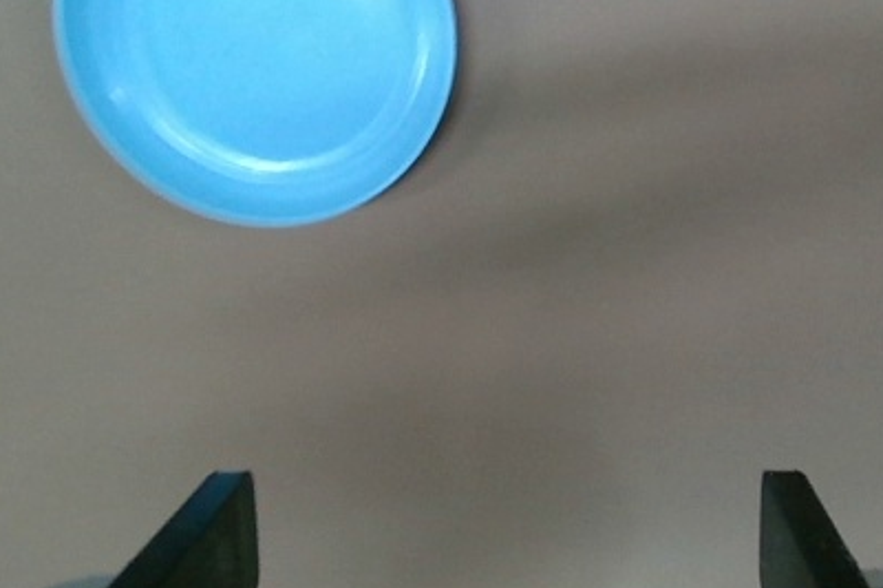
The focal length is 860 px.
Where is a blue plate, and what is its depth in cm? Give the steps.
Position in the image: (257, 12)
Endpoints: (56, 26), (455, 26)
Apparent size = 455 - 56 = 399 px
True size ≈ 19.7 cm
Depth = focal length × true size / apparent size = 860 × 19.7 / 399 = 42.5 cm
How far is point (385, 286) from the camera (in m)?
0.491
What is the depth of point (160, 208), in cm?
47.4
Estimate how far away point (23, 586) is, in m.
0.540
